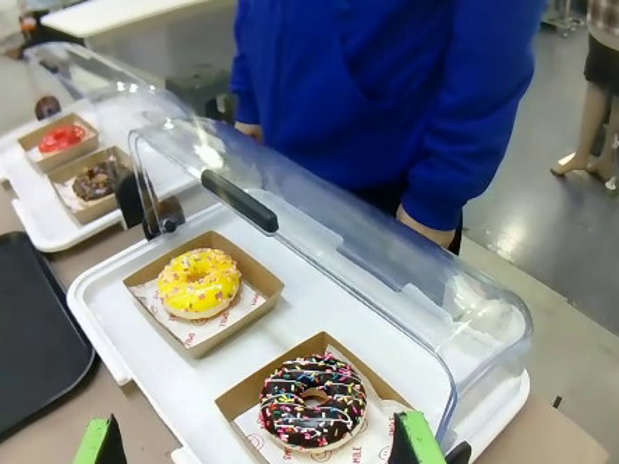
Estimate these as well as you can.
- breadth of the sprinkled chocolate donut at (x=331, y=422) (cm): 9.1
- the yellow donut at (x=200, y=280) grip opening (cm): 9.1
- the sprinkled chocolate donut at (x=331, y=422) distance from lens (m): 0.410
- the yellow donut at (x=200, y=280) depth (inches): 21.7
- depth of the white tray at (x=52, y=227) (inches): 27.2
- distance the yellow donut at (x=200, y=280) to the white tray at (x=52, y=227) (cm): 29.7
